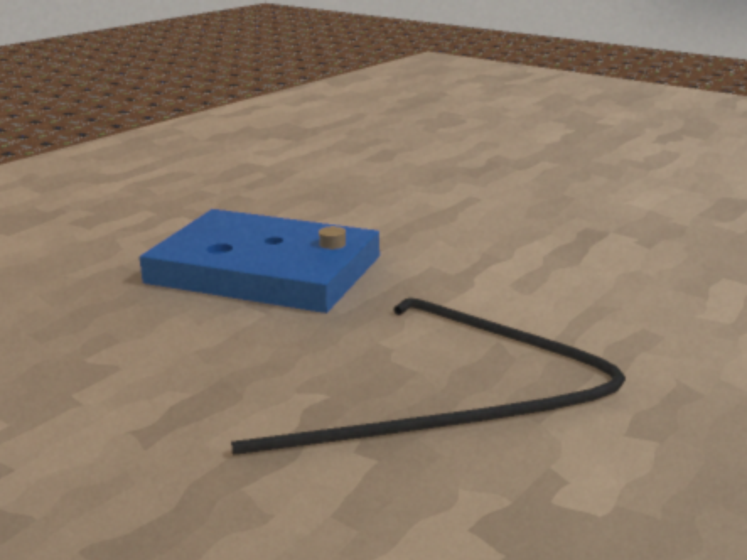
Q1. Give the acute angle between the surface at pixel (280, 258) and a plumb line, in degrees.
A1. About 90 degrees.

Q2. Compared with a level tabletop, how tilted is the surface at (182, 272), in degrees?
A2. About 89 degrees.

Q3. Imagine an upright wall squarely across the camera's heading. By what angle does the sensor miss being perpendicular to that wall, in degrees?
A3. About 65 degrees.

